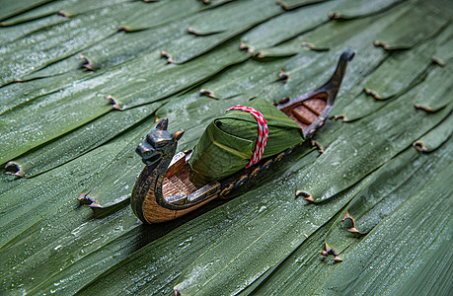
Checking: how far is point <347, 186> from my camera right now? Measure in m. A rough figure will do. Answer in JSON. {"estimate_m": 0.45}
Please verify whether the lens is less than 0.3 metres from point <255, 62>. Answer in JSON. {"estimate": false}
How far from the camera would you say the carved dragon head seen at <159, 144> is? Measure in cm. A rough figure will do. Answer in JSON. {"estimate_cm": 36}
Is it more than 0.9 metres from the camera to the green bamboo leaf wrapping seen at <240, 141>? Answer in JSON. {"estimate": false}
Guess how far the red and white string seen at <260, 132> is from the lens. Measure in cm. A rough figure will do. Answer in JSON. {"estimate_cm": 42}
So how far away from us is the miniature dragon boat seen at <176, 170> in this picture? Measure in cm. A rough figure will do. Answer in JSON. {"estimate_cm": 42}
